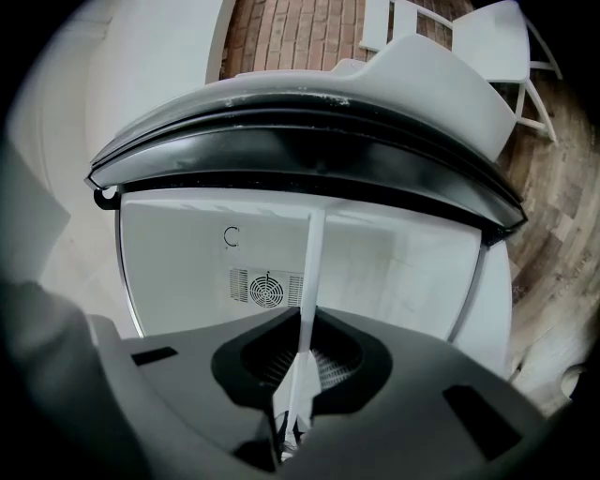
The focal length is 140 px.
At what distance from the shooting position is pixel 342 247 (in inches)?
11.14

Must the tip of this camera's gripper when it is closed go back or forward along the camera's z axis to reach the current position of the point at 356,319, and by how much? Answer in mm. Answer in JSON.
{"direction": "back", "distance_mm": 27}

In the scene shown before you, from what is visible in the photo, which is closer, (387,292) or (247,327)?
(247,327)

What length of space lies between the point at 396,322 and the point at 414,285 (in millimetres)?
80

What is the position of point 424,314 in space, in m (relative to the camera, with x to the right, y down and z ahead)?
(0.161, 0.101, 0.139)

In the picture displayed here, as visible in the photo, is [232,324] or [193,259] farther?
[193,259]

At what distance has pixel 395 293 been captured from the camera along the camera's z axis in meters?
0.20

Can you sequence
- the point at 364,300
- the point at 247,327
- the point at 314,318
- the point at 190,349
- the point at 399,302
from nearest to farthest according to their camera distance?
the point at 190,349, the point at 247,327, the point at 314,318, the point at 399,302, the point at 364,300

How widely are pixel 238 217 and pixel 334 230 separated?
20.6 cm

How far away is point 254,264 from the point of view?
307 mm

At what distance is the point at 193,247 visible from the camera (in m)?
0.30

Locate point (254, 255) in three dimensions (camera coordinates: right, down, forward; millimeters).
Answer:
(-106, 38, 304)

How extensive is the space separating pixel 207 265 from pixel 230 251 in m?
0.07

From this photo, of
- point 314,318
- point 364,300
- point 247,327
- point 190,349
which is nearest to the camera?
point 190,349

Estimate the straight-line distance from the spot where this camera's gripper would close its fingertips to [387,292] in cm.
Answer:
20.6

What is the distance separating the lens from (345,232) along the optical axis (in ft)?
0.91

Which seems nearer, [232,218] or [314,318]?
[314,318]

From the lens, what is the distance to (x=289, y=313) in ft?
0.29

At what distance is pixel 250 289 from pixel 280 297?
0.07 metres

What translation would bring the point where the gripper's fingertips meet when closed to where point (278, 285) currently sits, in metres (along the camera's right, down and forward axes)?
(-0.046, 0.053, 0.200)

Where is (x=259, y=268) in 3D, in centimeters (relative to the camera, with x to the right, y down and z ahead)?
(-9.7, 6.8, 30.7)

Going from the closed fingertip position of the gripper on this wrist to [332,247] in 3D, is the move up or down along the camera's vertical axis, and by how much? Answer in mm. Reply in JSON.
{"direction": "up", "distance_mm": 34}

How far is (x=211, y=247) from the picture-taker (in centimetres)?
30.1

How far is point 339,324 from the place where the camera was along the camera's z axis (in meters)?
0.07

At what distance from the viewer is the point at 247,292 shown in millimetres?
316

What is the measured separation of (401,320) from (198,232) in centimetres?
44.6

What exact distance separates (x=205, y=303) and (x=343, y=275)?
356mm
